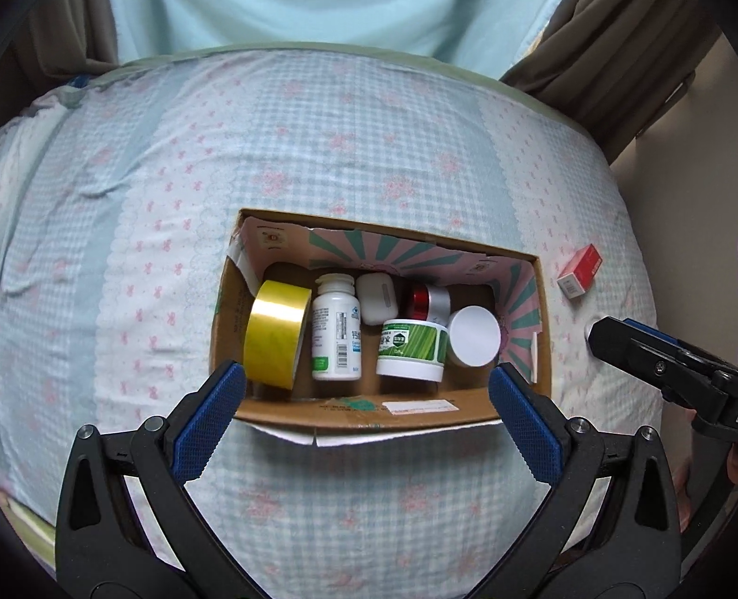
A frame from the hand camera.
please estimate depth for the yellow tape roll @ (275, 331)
Depth: 8.4in.
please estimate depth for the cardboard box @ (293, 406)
Depth: 9.4in.
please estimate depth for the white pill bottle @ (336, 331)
Depth: 10.6in.
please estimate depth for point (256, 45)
Depth: 15.7in.
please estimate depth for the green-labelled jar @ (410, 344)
Depth: 10.4in.
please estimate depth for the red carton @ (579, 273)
Depth: 14.7in.
